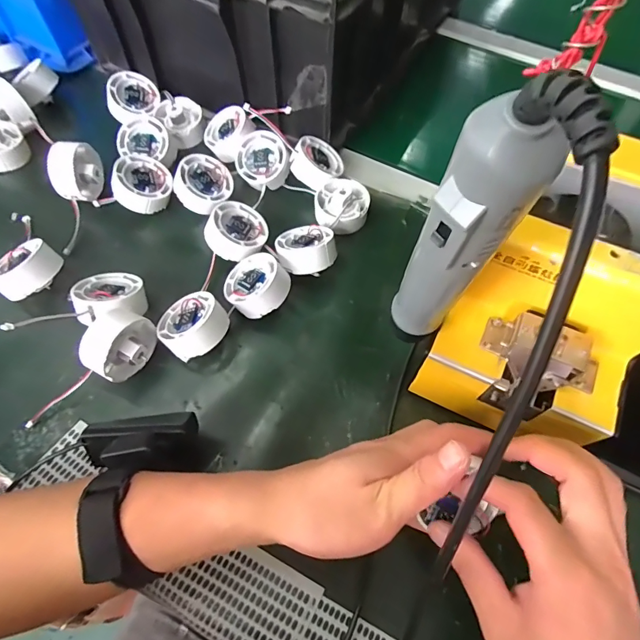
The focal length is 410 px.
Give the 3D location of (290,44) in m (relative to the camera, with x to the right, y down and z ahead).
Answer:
(-0.027, -0.253, 0.389)

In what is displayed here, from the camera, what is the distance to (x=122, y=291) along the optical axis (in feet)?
1.16

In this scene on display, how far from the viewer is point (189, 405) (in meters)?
0.34

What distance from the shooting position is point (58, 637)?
88.1cm

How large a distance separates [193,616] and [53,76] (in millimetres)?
581

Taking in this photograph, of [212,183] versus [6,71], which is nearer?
[212,183]

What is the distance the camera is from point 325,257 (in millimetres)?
370

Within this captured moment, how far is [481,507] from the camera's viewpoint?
255 mm

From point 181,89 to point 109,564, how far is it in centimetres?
51.6

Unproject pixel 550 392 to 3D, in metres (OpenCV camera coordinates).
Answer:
(0.148, 0.047, 0.262)

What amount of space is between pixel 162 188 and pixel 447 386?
0.34 meters

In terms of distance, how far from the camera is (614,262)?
0.23 meters

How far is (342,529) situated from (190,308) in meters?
0.22

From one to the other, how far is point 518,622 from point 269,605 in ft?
0.49

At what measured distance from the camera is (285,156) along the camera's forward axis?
432mm

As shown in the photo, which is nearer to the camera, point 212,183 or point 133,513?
point 133,513

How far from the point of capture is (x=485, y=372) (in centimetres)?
27.0

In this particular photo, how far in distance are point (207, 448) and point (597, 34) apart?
0.30 metres

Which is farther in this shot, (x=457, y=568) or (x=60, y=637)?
(x=60, y=637)

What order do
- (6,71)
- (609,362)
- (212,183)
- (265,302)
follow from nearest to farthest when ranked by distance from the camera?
(609,362), (265,302), (212,183), (6,71)

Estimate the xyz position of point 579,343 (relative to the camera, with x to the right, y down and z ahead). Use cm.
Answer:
(16.0, 1.5, 25.0)

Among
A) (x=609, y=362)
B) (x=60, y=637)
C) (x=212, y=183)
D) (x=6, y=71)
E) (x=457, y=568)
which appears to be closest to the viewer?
(x=457, y=568)

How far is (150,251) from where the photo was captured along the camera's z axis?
42.7cm
